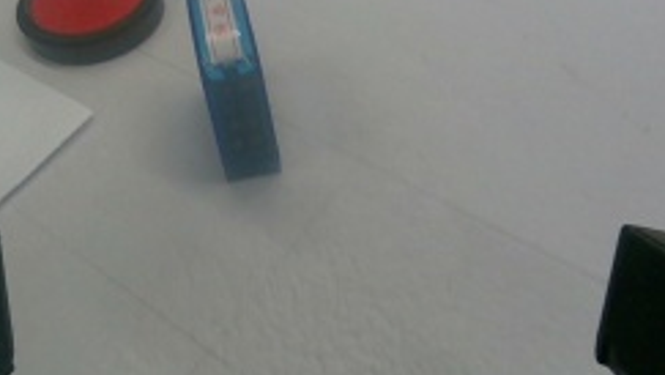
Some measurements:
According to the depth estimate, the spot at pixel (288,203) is 8.6 inches from the camera.
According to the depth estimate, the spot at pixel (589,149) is 9.3 inches from the camera.
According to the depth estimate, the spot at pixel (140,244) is 8.2 inches from the camera.
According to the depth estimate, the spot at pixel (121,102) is 9.7 inches from the camera.
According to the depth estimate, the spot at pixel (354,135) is 9.4 inches from the camera.
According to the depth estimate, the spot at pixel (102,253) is 8.1 inches from the camera.
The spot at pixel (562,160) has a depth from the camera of 9.1 inches.
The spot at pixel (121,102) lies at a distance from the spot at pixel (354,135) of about 3.9 inches.
